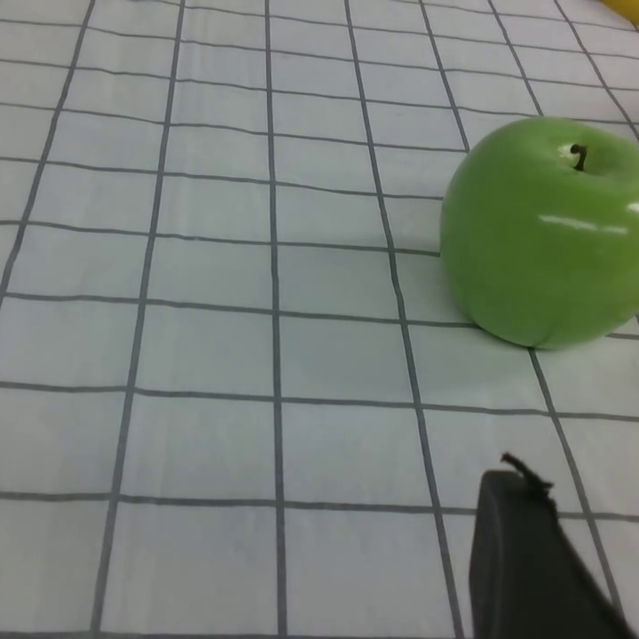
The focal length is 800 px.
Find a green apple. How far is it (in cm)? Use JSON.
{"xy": [560, 201], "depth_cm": 25.0}
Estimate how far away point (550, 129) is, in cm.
27.1
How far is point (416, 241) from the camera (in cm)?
33.1
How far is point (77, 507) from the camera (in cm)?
22.5
